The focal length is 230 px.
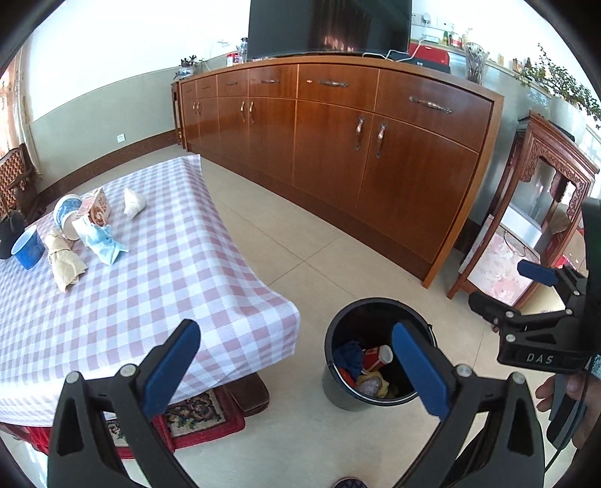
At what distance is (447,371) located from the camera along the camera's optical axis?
0.061 meters

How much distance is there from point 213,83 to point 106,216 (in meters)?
1.423

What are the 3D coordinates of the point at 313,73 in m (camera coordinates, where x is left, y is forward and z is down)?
(-0.080, 0.705, -0.732)

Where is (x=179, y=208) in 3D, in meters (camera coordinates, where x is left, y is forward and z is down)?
(0.179, 0.324, -0.074)

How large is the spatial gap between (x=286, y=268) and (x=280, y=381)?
431mm

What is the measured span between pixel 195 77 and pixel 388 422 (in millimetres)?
2256

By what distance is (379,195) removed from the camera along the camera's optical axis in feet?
2.653

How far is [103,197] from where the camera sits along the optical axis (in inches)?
11.87

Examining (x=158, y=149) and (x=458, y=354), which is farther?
(x=158, y=149)

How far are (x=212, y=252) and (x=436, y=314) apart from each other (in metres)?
0.816

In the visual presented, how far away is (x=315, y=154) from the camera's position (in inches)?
36.74

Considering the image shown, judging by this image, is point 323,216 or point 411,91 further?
point 323,216

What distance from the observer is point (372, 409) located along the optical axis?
0.493 meters

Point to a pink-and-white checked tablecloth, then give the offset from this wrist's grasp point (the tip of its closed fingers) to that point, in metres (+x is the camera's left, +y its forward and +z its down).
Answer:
(150, 278), offset (0.159, 0.089, -0.010)

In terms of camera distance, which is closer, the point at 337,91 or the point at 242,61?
the point at 337,91

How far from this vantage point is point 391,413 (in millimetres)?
479

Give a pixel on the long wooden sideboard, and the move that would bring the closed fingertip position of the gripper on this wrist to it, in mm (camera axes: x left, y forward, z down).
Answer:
(338, 158), offset (-180, 726, -429)

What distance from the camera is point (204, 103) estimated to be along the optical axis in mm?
1364

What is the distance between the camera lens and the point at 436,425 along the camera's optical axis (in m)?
0.429
